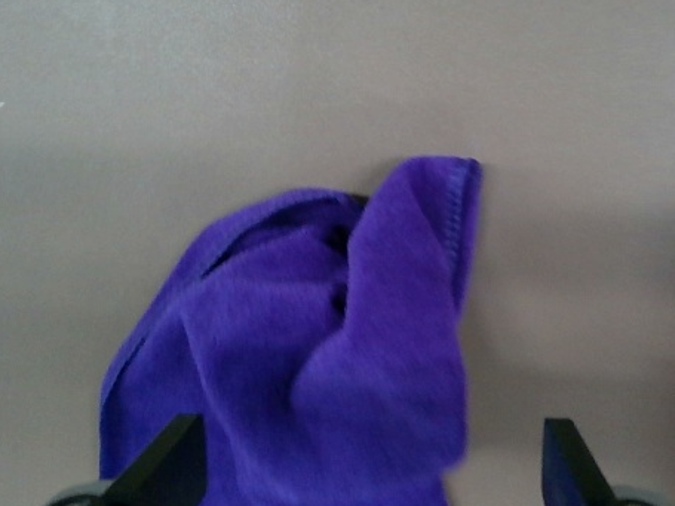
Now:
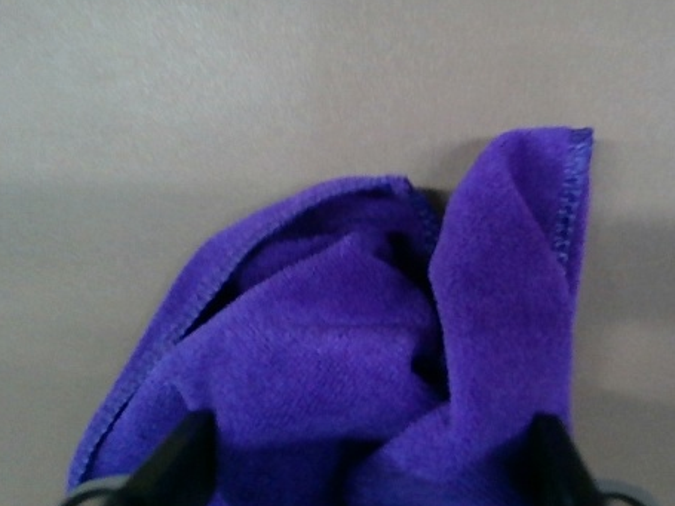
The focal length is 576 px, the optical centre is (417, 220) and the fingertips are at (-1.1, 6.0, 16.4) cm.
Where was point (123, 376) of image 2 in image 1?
[145, 316]
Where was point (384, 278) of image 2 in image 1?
[325, 255]
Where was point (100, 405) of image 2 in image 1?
[127, 337]
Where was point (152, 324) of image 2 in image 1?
[167, 282]
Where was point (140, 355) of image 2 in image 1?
[158, 302]
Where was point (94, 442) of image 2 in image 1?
[121, 365]
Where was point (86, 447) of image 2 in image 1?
[115, 368]
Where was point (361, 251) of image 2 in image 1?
[312, 238]
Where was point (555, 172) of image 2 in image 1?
[443, 187]
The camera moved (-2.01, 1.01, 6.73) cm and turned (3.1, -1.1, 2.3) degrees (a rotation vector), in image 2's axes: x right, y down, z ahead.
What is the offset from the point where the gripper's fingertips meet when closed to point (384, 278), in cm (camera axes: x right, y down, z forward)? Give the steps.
Match in image 1: (325, 255)
Lens distortion: small
Corrected for the turn = (325, 255) rotated by (-3.1, 1.1, -2.3) degrees = (338, 290)
Parallax in x = 338 - 384 = -46 px
Pixels from centre = 338 - 417 = -79 px
Depth = (focal length · move right - pixels from centre · move ahead) / parallax = (576 · (-2.01) - (-79) · 6.73) / (-46) = (-1157.76 - (-531.67)) / (-46) = -626.09 / (-46) = 13.6 cm
Right of the camera = (x - centre x) · depth / focal length = (384 - 417) · 13.6 / 576 = -0.8 cm
Down from the camera = (y - centre y) · depth / focal length = (278 - 220) · 13.6 / 576 = 1.4 cm
Offset = (right, down, depth) - fingertips = (-0.8, 1.4, 13.6) - (-1.1, 6.0, 16.4) = (0.3, -4.6, -2.8) cm
Is that point where the fingertips would close? no
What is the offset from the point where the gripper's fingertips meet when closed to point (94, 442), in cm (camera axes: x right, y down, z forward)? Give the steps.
Match in image 1: (121, 365)
Lens distortion: small
Corrected for the turn = (121, 365) rotated by (-3.1, 1.1, -2.3) degrees = (137, 409)
Parallax in x = 137 - 94 = 43 px
Pixels from centre = 137 - 417 = -280 px
Depth = (focal length · move right - pixels from centre · move ahead) / parallax = (576 · (-2.01) - (-280) · 6.73) / 43 = (-1157.76 - (-1884.4)) / 43 = 726.64 / 43 = 16.9 cm
Right of the camera ≈ -9.6 cm
Down from the camera ≈ 6.6 cm
Offset = (right, down, depth) - fingertips = (-9.6, 6.6, 16.9) - (-1.1, 6.0, 16.4) = (-8.5, 0.6, 0.5) cm
Is that point where the fingertips would close? no
